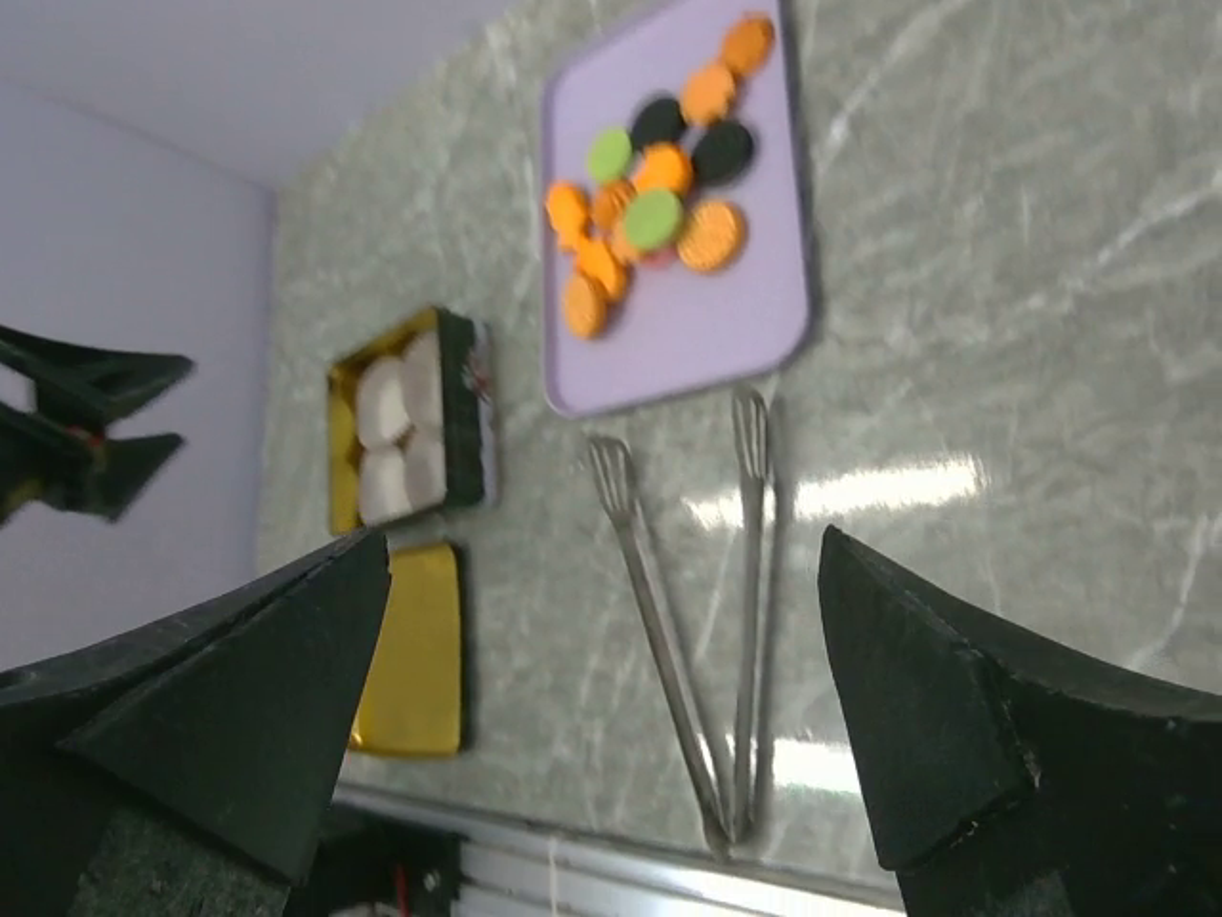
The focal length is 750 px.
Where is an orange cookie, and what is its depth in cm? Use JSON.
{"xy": [715, 230], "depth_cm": 49.1}
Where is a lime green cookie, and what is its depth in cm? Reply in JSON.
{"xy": [655, 211], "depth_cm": 50.4}
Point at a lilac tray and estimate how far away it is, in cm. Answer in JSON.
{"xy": [684, 333], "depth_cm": 51.0}
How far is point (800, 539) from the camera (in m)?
0.442
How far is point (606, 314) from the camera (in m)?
0.542
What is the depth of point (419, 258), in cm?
73.1
